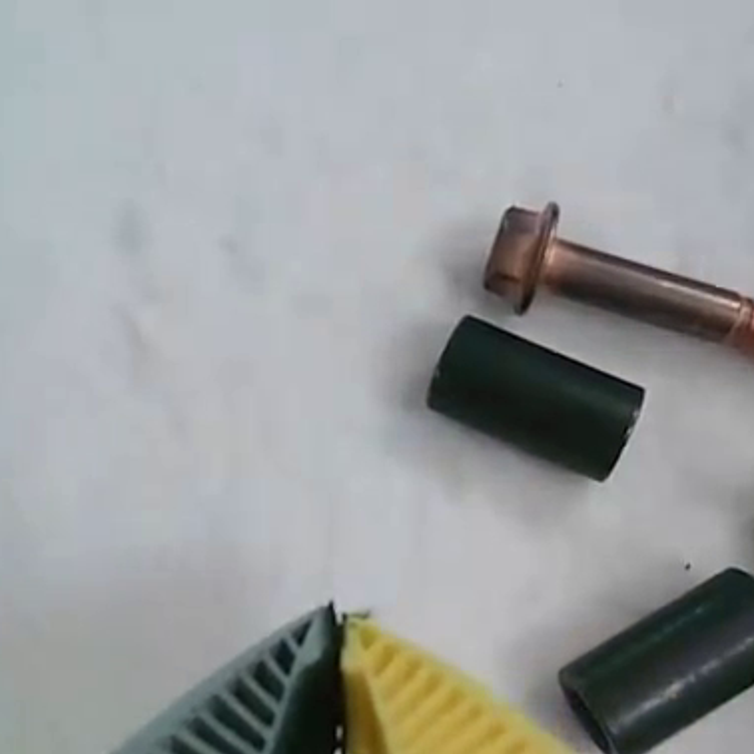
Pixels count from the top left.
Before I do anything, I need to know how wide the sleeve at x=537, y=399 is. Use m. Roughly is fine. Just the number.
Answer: 0.02
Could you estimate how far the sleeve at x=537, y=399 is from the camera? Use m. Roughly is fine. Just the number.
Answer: 0.15
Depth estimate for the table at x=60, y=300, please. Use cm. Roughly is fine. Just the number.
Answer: 18
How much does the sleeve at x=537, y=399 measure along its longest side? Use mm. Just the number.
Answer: 35
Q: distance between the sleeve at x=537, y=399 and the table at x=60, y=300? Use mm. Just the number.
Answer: 96
